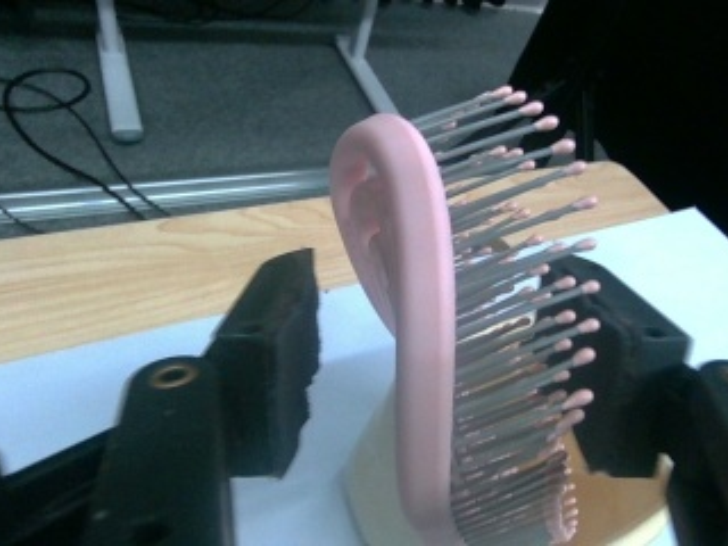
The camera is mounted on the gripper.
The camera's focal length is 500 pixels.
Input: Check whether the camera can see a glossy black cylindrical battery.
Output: No
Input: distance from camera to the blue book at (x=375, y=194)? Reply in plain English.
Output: I can't tell, because I don't see any blue book.
